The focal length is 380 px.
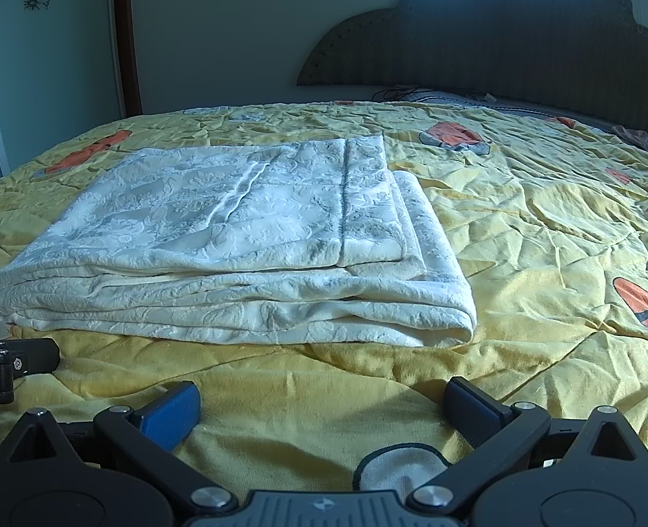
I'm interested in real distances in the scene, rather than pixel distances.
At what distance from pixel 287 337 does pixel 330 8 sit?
1.491m

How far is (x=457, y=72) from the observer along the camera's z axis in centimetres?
128.9

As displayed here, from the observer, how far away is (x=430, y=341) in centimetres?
15.7

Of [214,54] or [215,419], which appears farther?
[214,54]

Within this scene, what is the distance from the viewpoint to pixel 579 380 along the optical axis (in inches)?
5.10

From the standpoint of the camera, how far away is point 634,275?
0.203 m

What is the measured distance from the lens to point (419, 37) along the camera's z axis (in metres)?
1.236

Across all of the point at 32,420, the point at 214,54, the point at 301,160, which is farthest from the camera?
the point at 214,54

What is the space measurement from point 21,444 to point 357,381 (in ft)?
0.391

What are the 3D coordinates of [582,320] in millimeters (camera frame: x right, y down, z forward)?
(138, 27, 166)

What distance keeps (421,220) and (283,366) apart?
13.3cm

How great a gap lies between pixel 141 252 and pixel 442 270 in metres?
0.153

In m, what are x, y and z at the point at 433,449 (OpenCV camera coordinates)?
(0.037, 0.062, 0.113)

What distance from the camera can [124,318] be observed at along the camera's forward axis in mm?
167

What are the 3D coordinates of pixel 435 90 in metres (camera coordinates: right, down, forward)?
(0.421, -0.667, 1.294)

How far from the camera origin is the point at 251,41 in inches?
52.06

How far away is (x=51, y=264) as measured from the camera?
0.553ft

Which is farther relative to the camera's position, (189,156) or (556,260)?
(189,156)

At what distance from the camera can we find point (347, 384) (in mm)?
142

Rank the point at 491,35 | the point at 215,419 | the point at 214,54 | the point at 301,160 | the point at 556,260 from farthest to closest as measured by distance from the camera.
1. the point at 214,54
2. the point at 491,35
3. the point at 301,160
4. the point at 556,260
5. the point at 215,419

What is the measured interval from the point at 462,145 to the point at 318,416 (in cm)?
40.3

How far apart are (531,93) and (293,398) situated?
5.363 ft

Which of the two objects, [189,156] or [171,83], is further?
[171,83]
